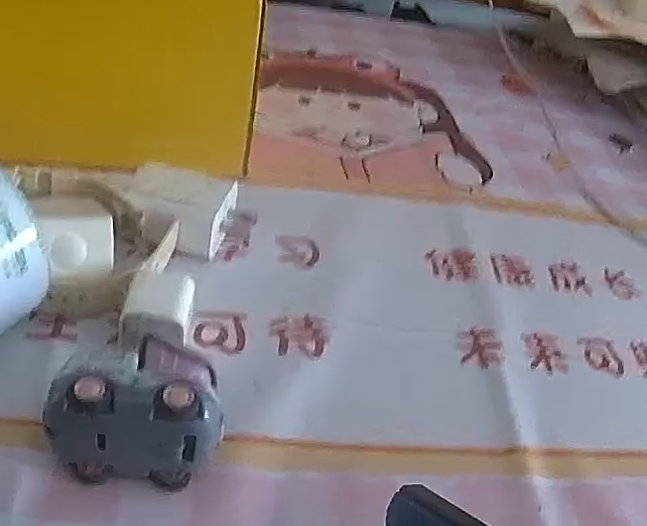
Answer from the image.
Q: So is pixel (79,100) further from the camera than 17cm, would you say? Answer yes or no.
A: yes
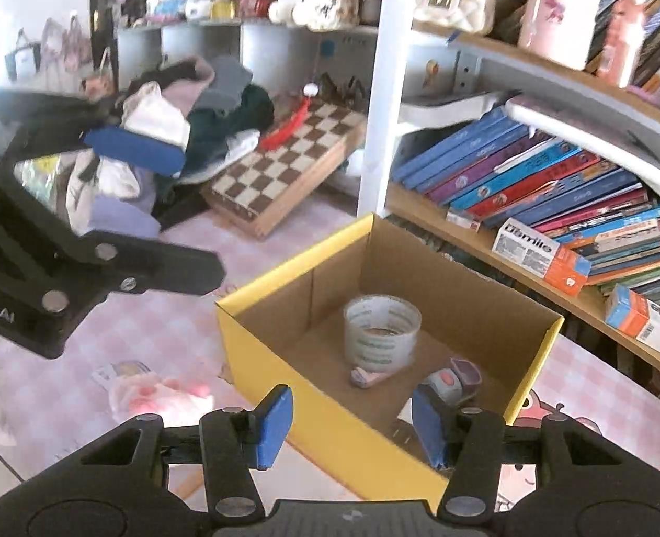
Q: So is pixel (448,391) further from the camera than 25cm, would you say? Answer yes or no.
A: yes
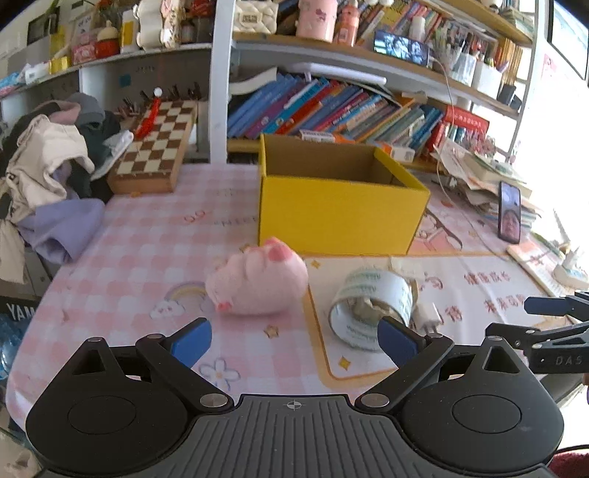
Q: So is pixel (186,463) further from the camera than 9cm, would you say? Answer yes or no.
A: no
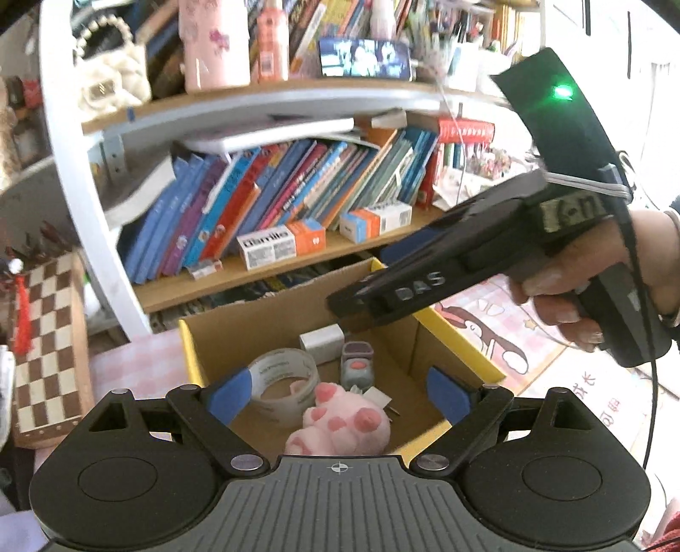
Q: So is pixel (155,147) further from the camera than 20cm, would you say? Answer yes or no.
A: yes
